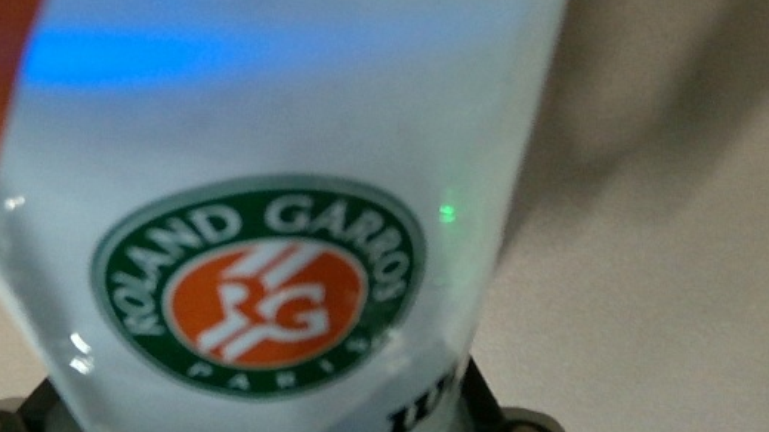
* **hand-frame displacement to the ball can at pixel (274, 123):** Right: 0 inches, up: 3 inches, back: 3 inches.
